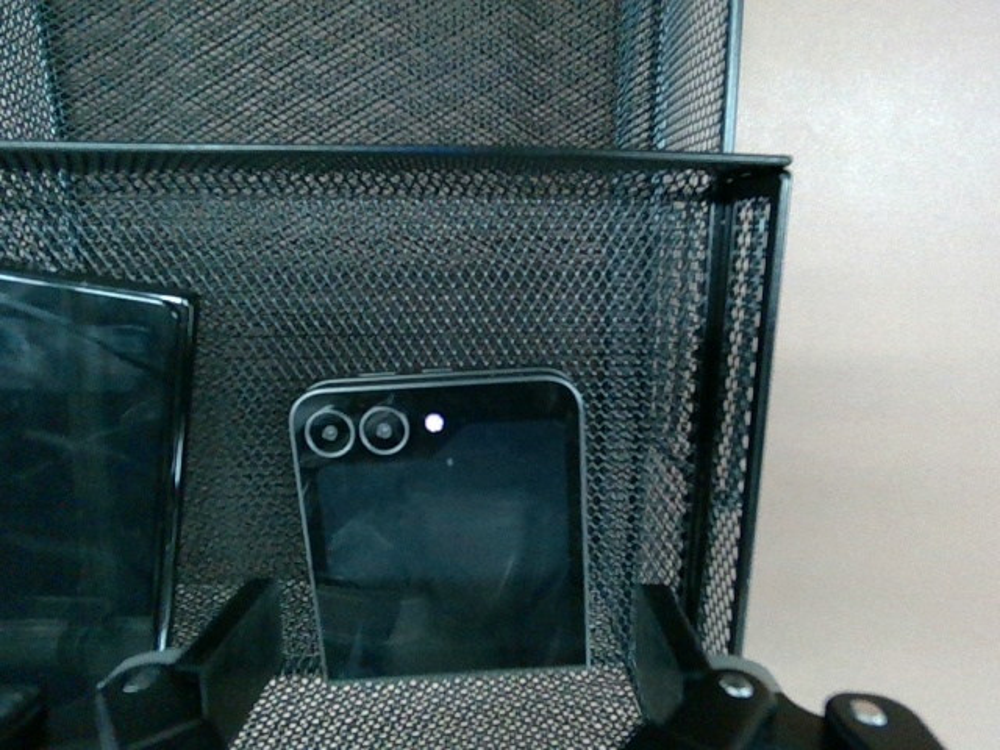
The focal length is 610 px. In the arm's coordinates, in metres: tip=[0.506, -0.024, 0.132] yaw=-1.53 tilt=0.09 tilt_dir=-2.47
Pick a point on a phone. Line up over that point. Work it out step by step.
Phone: pixel (439, 477)
Going straight down, the gripper lands at: (463, 524)
Error right in the image ≈ -0.007 m
Error up in the image ≈ 0.018 m
Image right, in the arm's axes = (cos(yaw), sin(yaw)) = (cos(-1.53), sin(-1.53)) = (0.041, -0.999)
Image up, in the arm's axes = (-sin(yaw), cos(yaw)) = (0.999, 0.041)
Move = error right * image right + error up * image up = -0.007 * (0.041, -0.999) + 0.018 * (0.999, 0.041) = (0.018, 0.008) m
Goal = tip + move = (0.506, -0.024) + (0.018, 0.008) = (0.524, -0.016) m
Length of the move = sqrt(0.018^2 + 0.008^2) = 0.01970 m
Lined up to begin with (within 0.02 m)? 0.01970 < 0.02, so yes
